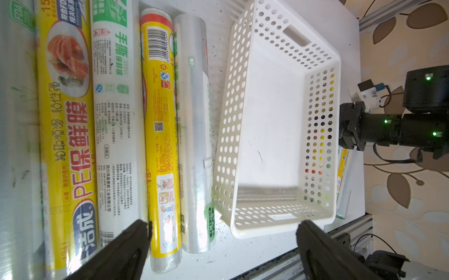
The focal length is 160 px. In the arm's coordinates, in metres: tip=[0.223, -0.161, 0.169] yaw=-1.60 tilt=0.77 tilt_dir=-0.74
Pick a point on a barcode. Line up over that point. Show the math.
Barcode: at (158, 127)
Spot straight below the gripper: (173, 189)
Gap right in the picture: about -0.019 m
Gap up in the picture: about 0.072 m
Picture right, in the arm's axes = (cos(yaw), sin(yaw)) = (cos(-1.60), sin(-1.60)) = (-0.029, -1.000)
Picture up, in the arm's axes = (-sin(yaw), cos(yaw)) = (1.000, -0.029)
Move = gap right * picture right + gap up * picture up = -0.019 * (-0.029, -1.000) + 0.072 * (1.000, -0.029) = (0.073, 0.017) m
New position = tip + move = (0.223, -0.161) + (0.073, 0.017) = (0.296, -0.144) m
Length of the move = sqrt(0.073^2 + 0.017^2) = 0.075 m
Already lined up (within 0.02 m)? 0.075 >= 0.02, so no
